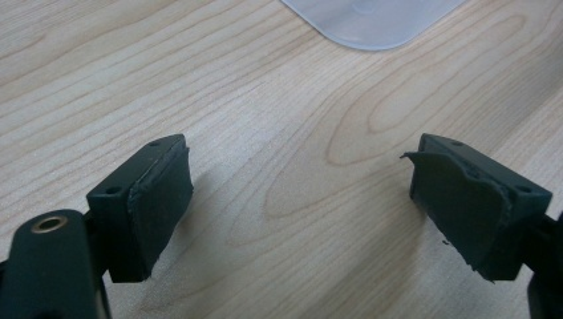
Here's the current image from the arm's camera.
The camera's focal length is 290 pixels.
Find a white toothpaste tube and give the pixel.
not in the image

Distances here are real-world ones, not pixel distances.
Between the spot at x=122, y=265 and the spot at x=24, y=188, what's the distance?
7.0 cm

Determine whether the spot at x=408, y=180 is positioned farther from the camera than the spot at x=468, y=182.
yes

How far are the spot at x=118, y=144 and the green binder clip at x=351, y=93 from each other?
no green binder clip in view

